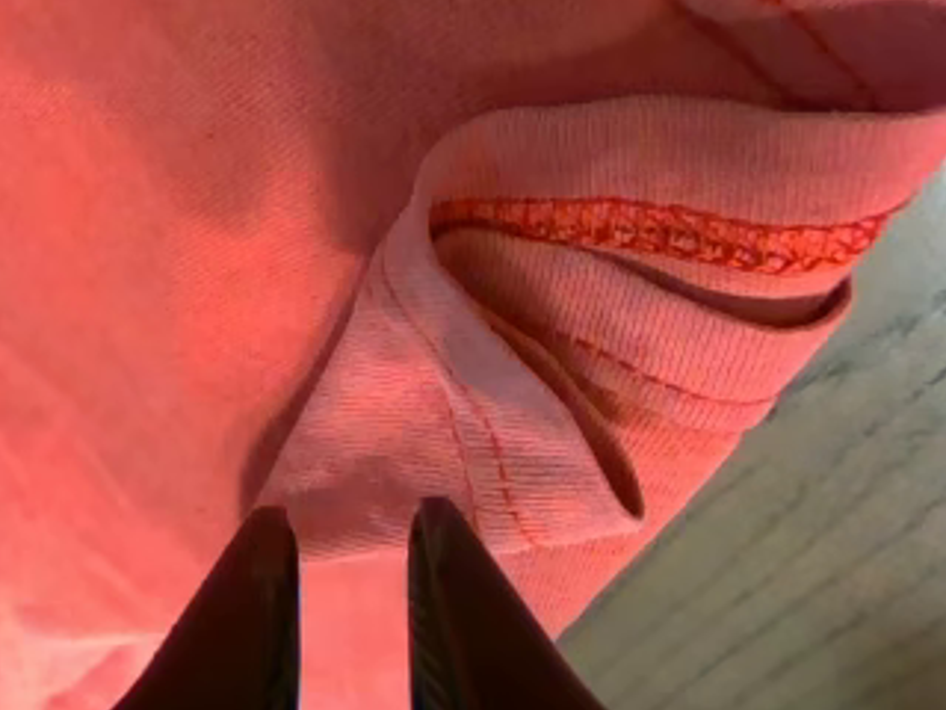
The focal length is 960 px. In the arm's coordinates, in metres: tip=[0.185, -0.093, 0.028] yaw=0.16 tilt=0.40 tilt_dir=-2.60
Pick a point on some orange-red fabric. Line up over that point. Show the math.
Orange-red fabric: pixel (140, 113)
Going straight down, the gripper lands at: (433, 392)
Gap right in the picture ≈ -0.048 m
Gap up in the picture ≈ 0.022 m
Picture right, in the arm's axes = (cos(yaw), sin(yaw)) = (cos(0.16), sin(0.16)) = (0.987, 0.159)
Picture up, in the arm's axes = (-sin(yaw), cos(yaw)) = (-0.159, 0.987)
Move = gap right × picture right + gap up × picture up = -0.048 × (0.987, 0.159) + 0.022 × (-0.159, 0.987) = (-0.051, 0.014) m
New position = tip + move = (0.185, -0.093) + (-0.051, 0.014) = (0.134, -0.079) m
Length of the move = √((-0.051)² + 0.014²) = 0.053 m
Lined up already (within 0.02 m)? 0.053 ≥ 0.02, so no
